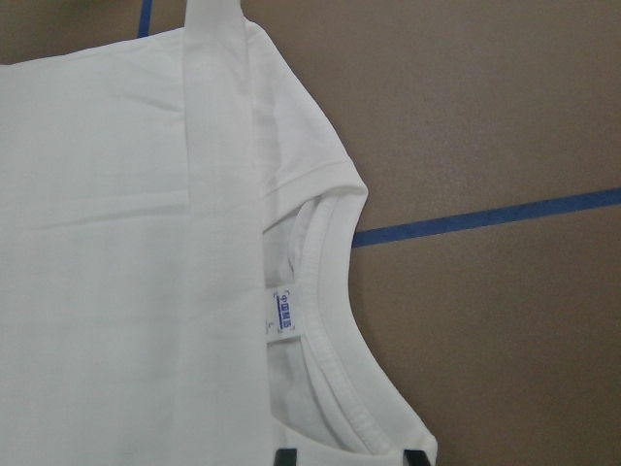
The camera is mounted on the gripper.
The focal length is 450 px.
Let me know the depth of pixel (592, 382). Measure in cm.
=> 21.1 centimetres.
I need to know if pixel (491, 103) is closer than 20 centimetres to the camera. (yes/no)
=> No.
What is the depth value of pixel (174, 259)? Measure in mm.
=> 277 millimetres.
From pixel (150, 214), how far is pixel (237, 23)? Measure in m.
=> 0.175 metres.
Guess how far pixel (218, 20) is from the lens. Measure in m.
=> 0.364 metres.
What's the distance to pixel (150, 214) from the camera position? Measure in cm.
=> 29.8 centimetres.
